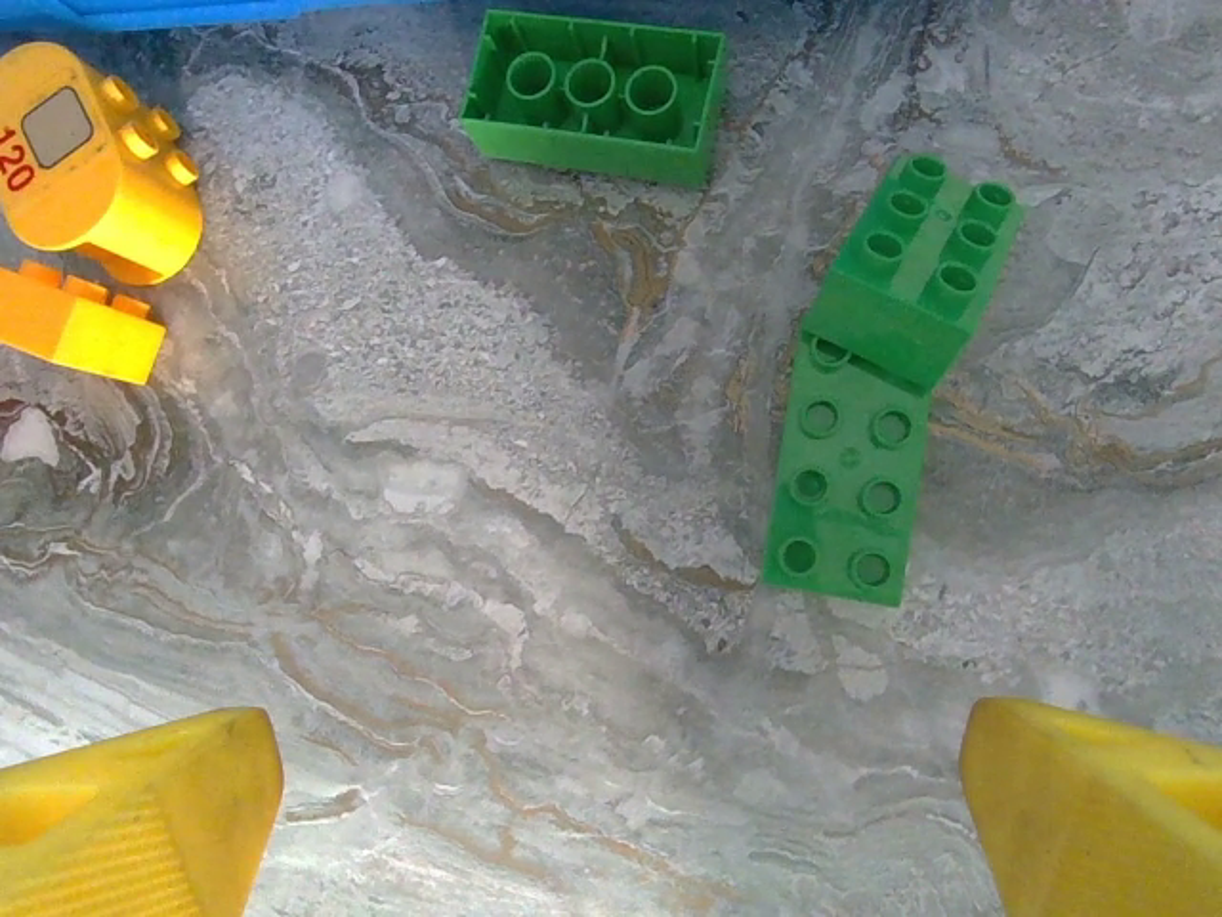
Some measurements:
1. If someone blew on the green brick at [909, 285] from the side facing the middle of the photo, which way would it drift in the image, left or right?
right
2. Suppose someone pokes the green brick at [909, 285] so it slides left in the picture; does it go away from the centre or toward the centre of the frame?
toward the centre
